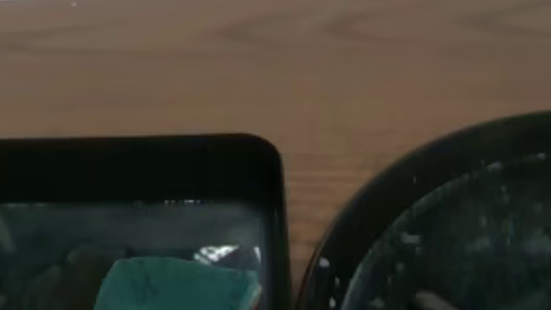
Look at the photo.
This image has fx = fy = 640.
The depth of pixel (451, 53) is 19.1 inches.
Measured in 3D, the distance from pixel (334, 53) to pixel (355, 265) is 8.6 inches.
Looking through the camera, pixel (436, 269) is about 12.5 inches away.
